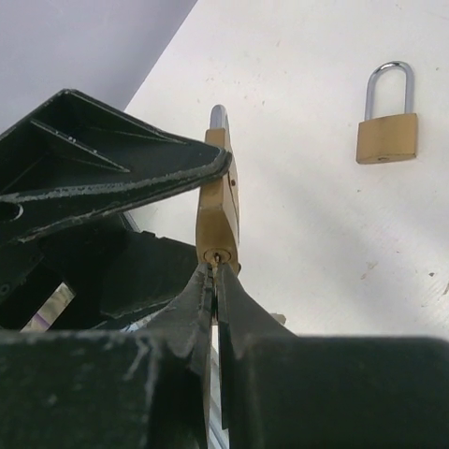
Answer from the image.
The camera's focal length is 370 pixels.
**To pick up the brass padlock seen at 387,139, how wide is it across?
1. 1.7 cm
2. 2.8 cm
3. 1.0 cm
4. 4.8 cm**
4

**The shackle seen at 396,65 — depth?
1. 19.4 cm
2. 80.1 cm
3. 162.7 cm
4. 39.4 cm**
4

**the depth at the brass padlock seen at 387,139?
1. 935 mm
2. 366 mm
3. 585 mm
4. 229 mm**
2

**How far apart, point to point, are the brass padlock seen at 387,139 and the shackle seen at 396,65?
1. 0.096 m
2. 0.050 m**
1

